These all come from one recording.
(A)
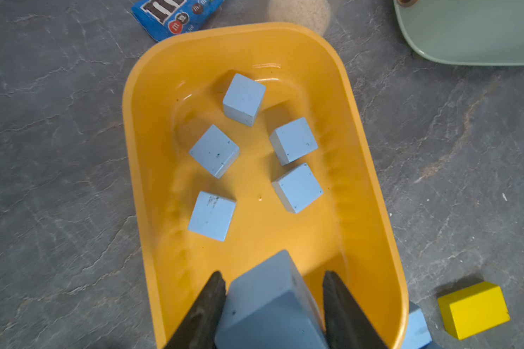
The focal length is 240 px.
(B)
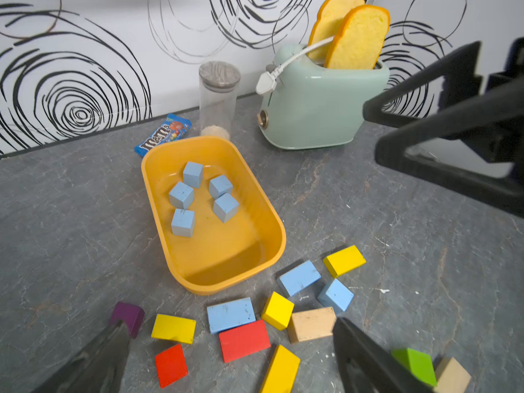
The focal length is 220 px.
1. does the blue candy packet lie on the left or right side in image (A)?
left
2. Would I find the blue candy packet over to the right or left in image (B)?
left
